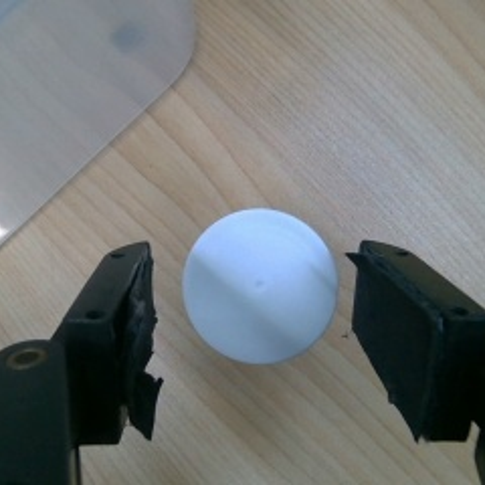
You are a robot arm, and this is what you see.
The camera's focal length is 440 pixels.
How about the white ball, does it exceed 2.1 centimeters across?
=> yes
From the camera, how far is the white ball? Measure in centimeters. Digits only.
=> 11.3
